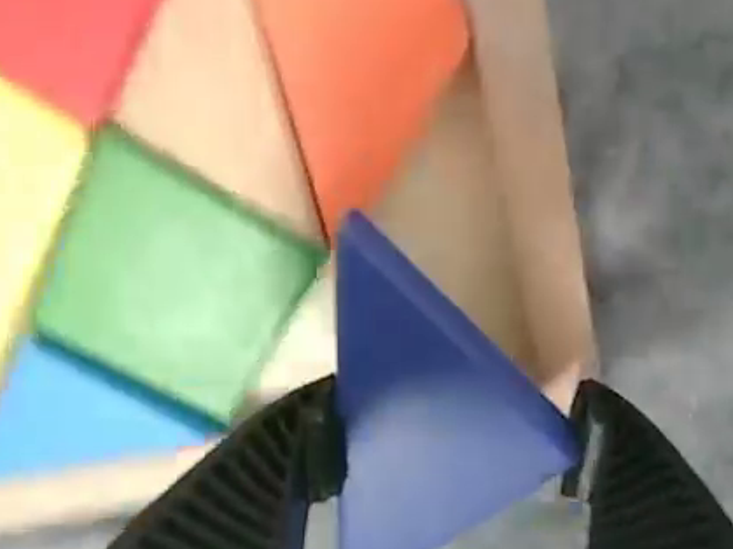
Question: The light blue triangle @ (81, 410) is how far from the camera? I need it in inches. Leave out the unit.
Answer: 5.4

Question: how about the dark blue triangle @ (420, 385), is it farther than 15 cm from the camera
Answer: nope

